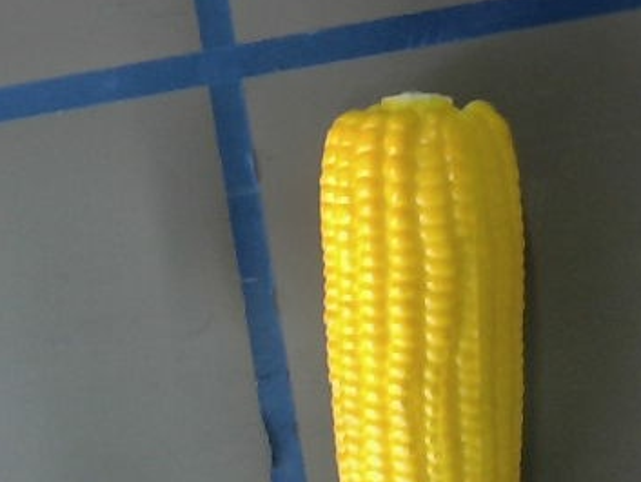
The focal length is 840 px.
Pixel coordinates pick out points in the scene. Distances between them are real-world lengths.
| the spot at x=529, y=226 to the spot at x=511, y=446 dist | 0.063 meters. |
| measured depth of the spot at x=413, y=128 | 0.202 meters. |
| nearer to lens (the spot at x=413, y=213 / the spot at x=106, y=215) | The spot at x=413, y=213. |
